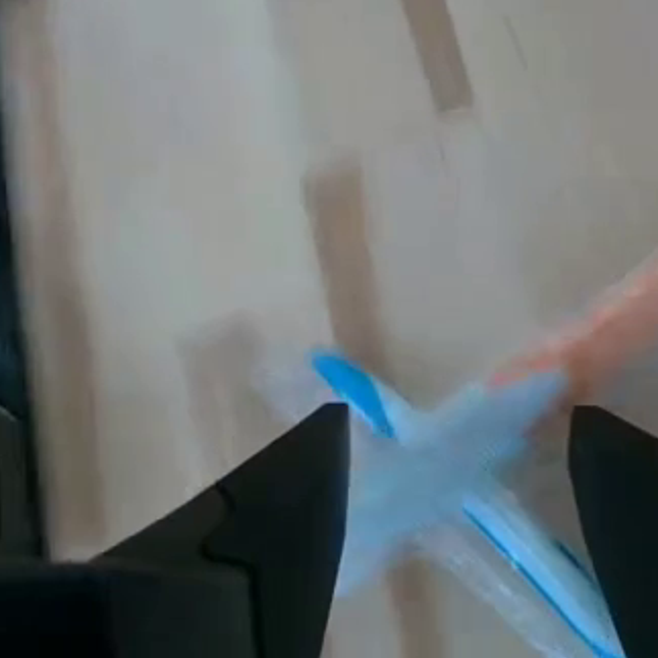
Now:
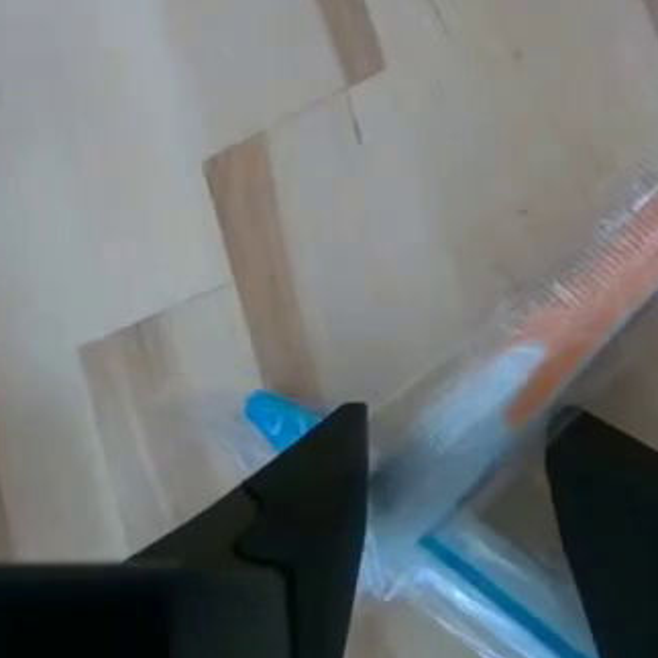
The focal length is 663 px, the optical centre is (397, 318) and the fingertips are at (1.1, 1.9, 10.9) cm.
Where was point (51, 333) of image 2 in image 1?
[157, 326]
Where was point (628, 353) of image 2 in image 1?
out of view
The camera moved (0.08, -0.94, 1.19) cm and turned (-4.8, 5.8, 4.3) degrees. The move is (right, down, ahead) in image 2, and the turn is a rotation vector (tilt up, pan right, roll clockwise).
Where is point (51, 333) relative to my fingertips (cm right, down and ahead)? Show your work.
In image 1: (157, 326)
Lens distortion: small
Corrected for the turn = (157, 326) rotated by (4.8, -5.8, -4.3) degrees = (77, 291)
Disparity in y = 291 - 333 = -42 px
Pixels from centre = 291 - 318 = -27 px
Depth = (focal length * move down - pixels from centre * move ahead) / disparity = (663 * (-0.94) - (-27) * 1.19) / (-42) = (-623.22 - (-32.13)) / (-42) = -591.09 / (-42) = 14.1 cm
Right of the camera = (x - centre x) * depth / focal length = (51 - 397) * 14.1 / 663 = -7.4 cm
Down from the camera = (y - centre y) * depth / focal length = (333 - 318) * 14.1 / 663 = 0.3 cm
From the fingertips = (right, down, depth) - fingertips = (-7.4, 0.3, 14.1) - (1.1, 1.9, 10.9) = (-8.5, -1.6, 3.2) cm
Would the fingertips close on that exact spot? no
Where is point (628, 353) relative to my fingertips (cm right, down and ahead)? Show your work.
In image 1: out of view, so can't triangulate
Estimated depth ~ 10.6 cm
Right of the camera = (x - centre x) * depth / focal length = (628 - 397) * 10.6 / 663 = 3.7 cm
Down from the camera = (y - centre y) * depth / focal length = (353 - 318) * 10.6 / 663 = 0.6 cm
From the fingertips = (right, down, depth) - fingertips = (3.7, 0.6, 10.6) - (1.1, 1.9, 10.9) = (2.6, -1.3, -0.3) cm
Would the fingertips close on that exact spot? maybe
